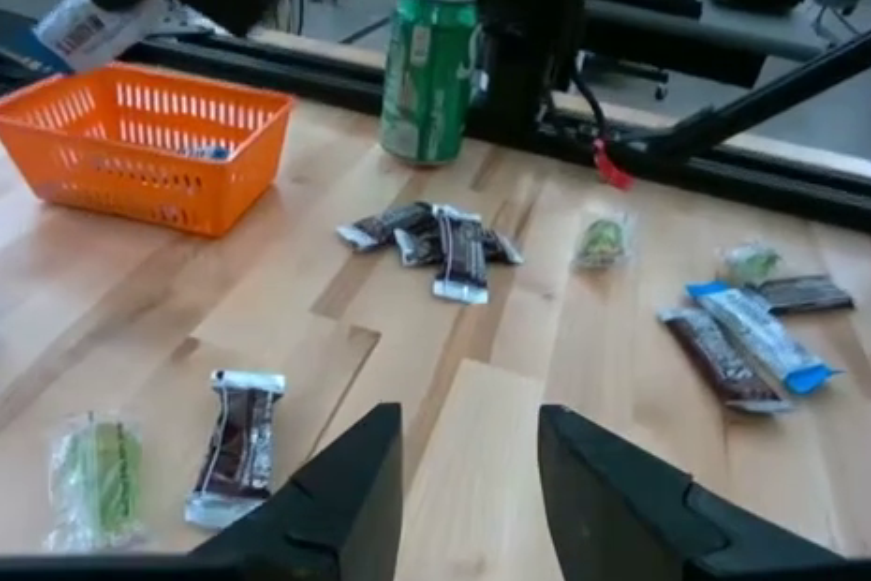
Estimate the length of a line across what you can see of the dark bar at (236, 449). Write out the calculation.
Physical span ≈ 2.6 cm
Opposite edges: (208, 444), (272, 457)
Apparent span = √((272 - 208)² + (457 - 444)²) = 65 px
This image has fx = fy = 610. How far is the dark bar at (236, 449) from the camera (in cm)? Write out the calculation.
Depth = focal length × physical span / apparent span = 610 × 2.6 / 65 = 24.4 cm
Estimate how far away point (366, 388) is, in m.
0.285
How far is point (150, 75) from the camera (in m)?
0.417
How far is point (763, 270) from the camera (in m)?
0.390
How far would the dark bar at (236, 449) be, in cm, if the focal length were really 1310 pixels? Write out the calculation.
Depth = focal length × physical span / apparent span = 1310 × 2.6 / 65 = 52.4 cm
